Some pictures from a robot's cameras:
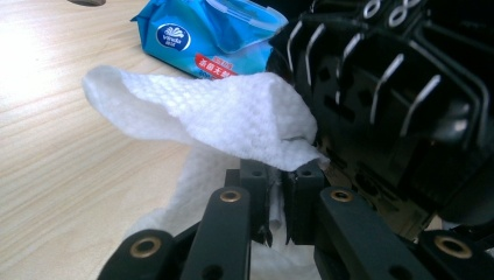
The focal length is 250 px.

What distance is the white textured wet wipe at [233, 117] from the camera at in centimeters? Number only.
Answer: 9.5
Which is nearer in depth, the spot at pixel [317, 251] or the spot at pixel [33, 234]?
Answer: spot at pixel [317, 251]
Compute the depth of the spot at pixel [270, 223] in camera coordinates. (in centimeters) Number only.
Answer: 8.6
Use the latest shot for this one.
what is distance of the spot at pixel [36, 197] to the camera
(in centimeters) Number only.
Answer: 16.2
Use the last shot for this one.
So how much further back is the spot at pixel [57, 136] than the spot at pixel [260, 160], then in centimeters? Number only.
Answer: 10.2
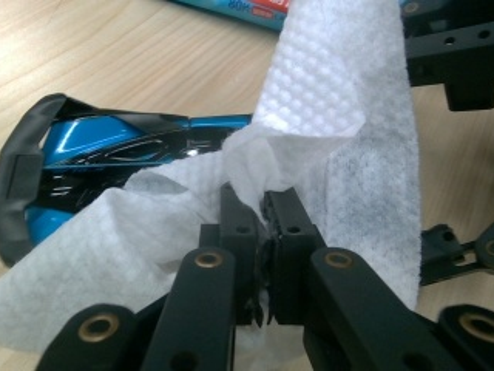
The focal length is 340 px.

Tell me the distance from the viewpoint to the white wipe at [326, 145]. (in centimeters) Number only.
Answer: 9.5
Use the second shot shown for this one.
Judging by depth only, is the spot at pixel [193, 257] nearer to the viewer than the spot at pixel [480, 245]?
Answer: yes
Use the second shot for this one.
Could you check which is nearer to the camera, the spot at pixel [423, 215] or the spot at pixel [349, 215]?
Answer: spot at pixel [349, 215]
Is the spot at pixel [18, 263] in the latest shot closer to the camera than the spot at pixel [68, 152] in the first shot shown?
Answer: yes
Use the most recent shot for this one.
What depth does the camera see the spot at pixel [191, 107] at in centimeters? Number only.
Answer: 17.4
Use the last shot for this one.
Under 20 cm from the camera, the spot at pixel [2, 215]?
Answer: yes
